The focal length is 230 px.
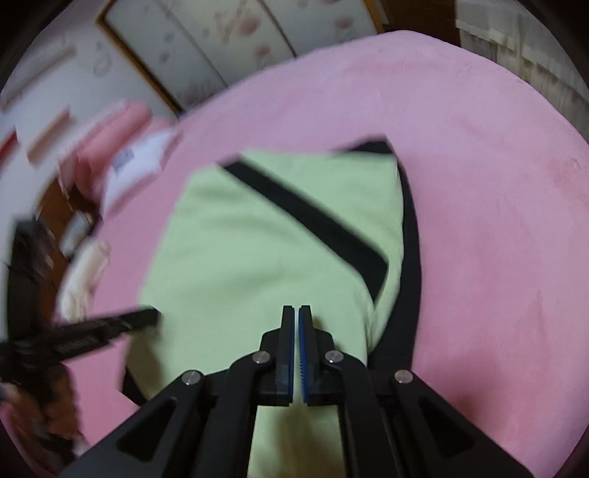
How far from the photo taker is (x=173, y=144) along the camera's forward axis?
2.647ft

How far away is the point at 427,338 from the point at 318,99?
1.376 feet

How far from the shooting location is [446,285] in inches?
4.63

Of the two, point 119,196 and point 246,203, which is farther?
point 119,196

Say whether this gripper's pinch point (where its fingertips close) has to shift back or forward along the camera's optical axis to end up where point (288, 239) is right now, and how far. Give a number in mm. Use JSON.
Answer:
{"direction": "forward", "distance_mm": 36}

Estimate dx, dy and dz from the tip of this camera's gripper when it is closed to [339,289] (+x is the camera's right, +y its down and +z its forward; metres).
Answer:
(0.025, -0.015, -0.001)

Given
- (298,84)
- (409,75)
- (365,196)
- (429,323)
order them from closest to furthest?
(429,323)
(365,196)
(409,75)
(298,84)

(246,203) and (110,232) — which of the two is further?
(110,232)

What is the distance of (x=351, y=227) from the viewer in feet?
0.48

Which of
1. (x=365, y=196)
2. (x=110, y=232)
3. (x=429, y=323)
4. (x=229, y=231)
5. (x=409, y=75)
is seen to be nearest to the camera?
(x=429, y=323)

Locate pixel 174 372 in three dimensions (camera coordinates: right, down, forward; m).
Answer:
(-0.098, 0.098, 0.146)

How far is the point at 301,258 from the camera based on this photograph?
152mm

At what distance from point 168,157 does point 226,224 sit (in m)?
0.71

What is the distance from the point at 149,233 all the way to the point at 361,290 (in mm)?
424

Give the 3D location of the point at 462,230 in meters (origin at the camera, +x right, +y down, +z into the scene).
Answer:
(0.119, -0.016, 0.127)

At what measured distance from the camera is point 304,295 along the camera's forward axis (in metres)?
0.14

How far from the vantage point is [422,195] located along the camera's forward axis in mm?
157

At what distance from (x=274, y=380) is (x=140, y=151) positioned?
101.3 cm

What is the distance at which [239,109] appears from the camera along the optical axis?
57.4cm

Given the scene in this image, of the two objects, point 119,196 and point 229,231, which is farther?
point 119,196

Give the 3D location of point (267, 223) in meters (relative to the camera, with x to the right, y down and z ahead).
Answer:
(-0.022, -0.023, 0.182)

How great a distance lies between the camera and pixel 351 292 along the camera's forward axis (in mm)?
124

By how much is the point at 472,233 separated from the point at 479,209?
2.5 cm

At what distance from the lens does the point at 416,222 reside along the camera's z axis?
0.469ft

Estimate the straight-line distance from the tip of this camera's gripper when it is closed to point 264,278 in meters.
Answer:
0.04

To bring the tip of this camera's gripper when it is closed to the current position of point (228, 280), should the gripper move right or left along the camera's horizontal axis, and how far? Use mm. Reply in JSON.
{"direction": "left", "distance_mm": 52}

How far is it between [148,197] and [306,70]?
0.63 meters
